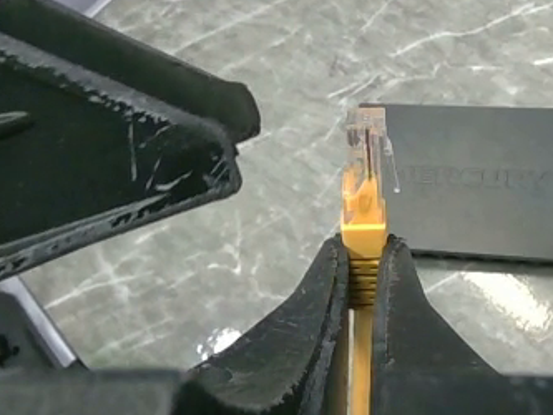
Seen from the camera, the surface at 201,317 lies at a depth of 18.0 in.
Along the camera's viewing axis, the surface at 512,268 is 15.5 in out.
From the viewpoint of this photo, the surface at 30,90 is 4.6 in away.
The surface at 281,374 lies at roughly 3.1 in from the camera.
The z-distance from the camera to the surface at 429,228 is 15.6 in.
